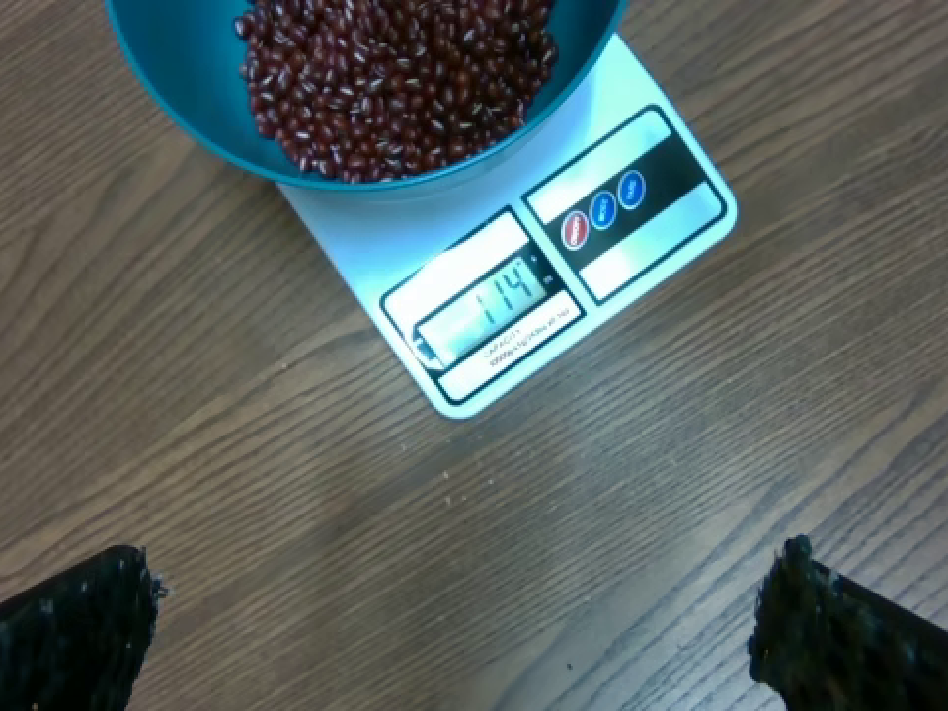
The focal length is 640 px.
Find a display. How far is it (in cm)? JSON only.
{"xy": [510, 293], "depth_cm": 26.8}
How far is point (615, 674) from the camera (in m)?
0.27
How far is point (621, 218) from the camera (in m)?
0.27
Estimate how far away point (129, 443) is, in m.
0.29
